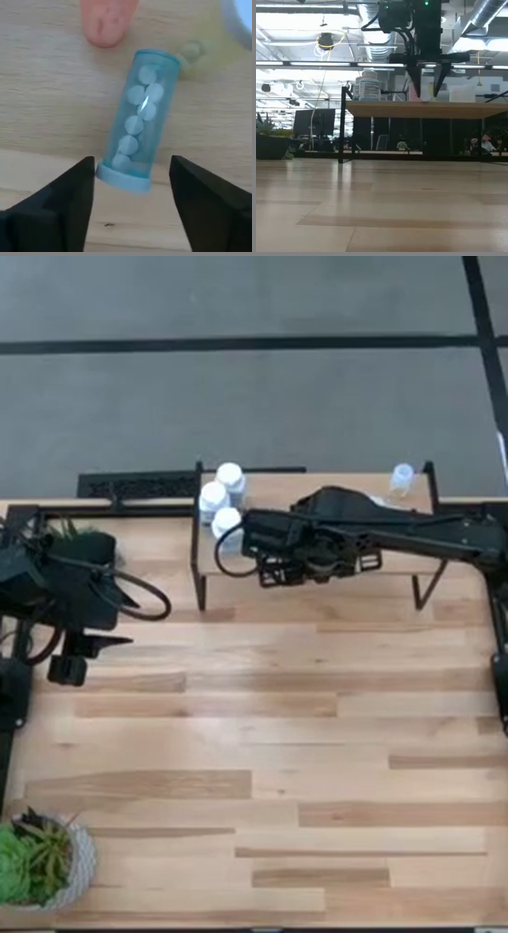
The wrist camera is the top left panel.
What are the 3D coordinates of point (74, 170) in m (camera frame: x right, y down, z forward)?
(-0.020, 0.018, 0.088)

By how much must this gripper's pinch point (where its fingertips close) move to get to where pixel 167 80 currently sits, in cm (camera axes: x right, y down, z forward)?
(1.8, -4.5, 1.5)

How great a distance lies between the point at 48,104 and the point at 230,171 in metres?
0.241

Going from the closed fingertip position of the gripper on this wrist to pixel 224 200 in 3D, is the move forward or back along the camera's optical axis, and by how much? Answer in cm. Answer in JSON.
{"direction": "back", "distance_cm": 4.3}

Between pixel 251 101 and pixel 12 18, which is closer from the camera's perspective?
pixel 12 18

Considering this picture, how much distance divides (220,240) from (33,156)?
0.231 metres

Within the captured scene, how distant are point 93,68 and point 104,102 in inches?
1.66

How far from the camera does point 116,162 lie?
0.108m

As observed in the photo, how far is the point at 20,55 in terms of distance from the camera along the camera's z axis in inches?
9.91

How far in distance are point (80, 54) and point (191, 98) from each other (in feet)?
0.476

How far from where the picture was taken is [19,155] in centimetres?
25.2

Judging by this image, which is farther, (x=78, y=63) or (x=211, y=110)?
(x=211, y=110)

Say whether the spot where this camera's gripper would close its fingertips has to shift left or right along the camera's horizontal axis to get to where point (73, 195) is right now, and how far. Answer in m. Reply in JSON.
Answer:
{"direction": "left", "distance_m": 0.020}

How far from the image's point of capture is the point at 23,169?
253 mm

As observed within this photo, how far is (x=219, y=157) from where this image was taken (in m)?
0.295

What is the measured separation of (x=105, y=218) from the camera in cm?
27.0

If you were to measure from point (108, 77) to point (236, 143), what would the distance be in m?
0.182

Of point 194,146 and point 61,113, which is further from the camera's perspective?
point 194,146

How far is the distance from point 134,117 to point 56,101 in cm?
16.8

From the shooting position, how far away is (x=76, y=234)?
0.072m

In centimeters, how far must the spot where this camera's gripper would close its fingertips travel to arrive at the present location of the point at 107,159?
1.3

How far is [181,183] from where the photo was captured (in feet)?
0.309

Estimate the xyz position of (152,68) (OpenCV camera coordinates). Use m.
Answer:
(0.014, -0.030, 0.122)

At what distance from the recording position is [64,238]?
0.196 feet

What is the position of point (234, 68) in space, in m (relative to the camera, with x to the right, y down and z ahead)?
(0.137, -0.072, 0.297)
